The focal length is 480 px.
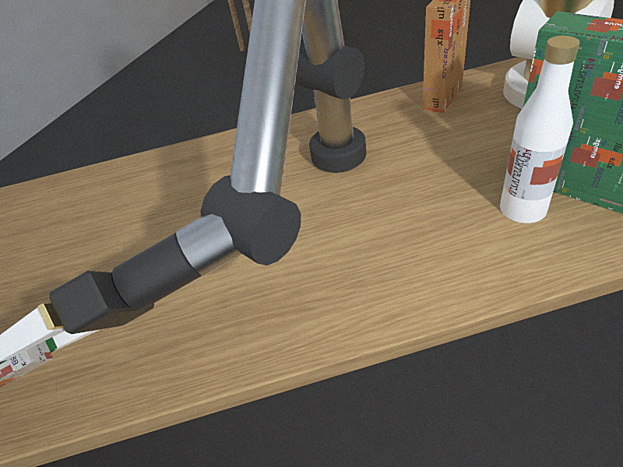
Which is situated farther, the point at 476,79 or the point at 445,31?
the point at 476,79

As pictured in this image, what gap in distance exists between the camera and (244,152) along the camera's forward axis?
46.9 centimetres

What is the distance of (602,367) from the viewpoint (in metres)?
1.163

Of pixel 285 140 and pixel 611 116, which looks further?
pixel 611 116

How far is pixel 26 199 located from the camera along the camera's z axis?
0.824 metres

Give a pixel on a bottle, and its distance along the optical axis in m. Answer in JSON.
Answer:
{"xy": [540, 136], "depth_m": 0.542}

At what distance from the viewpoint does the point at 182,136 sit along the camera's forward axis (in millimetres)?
2159

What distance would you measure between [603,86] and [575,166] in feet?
0.376

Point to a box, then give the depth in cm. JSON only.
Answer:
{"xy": [444, 52], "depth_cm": 76.6}

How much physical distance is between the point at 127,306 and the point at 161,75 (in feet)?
7.998

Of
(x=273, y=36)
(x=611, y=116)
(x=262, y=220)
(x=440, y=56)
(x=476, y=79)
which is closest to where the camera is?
(x=262, y=220)

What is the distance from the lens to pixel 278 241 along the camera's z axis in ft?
1.554

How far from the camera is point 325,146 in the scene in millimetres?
756

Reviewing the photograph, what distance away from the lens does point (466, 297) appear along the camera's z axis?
0.566m

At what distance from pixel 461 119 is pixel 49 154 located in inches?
79.34

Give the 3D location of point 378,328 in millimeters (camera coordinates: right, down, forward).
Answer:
(76, 109, 552)

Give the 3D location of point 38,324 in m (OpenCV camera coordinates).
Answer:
(-0.243, 0.082, 0.428)

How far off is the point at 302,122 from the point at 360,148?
0.176 meters

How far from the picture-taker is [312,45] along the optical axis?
633mm
